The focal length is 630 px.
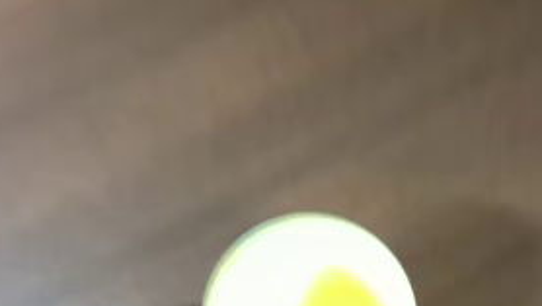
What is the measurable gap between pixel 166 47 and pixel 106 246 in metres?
0.128

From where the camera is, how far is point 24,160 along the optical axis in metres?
0.394

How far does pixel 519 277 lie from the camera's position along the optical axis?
0.290 m

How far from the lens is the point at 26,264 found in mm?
365

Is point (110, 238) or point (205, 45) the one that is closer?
point (110, 238)

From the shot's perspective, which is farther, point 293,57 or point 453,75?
point 293,57

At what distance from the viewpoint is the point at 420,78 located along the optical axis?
1.138 feet

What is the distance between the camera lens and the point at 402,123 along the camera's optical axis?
0.339 meters

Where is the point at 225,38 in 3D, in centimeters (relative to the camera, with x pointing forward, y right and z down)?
(39.2, -2.7, -7.0)

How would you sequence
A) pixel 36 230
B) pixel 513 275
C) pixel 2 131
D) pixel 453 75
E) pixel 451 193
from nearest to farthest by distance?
1. pixel 513 275
2. pixel 451 193
3. pixel 453 75
4. pixel 36 230
5. pixel 2 131

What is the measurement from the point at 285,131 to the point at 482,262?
0.128 metres

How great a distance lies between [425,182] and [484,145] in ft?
0.120

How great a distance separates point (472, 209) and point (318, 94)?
10.8 centimetres

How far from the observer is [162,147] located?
373 millimetres

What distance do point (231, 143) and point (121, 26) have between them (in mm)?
118

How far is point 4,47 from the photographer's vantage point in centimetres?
43.5

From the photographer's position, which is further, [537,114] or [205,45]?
[205,45]

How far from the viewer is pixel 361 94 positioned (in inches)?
13.87

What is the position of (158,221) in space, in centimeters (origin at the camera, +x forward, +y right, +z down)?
(35.4, -6.1, 3.8)

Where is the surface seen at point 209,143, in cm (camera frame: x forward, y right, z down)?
(36.5, -3.4, -0.5)

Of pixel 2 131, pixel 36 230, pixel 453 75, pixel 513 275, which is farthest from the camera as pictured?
pixel 2 131

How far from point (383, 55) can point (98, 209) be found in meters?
0.184

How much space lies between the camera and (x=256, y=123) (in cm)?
36.2
